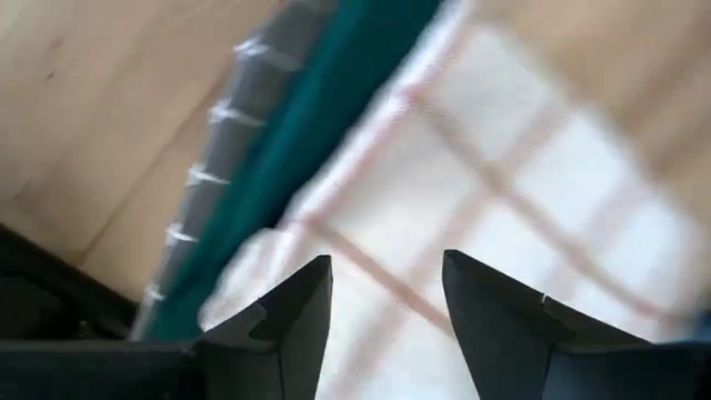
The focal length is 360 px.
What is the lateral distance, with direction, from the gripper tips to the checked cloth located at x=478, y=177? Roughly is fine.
7 cm right.
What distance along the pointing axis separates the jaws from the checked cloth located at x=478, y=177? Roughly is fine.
15 cm.
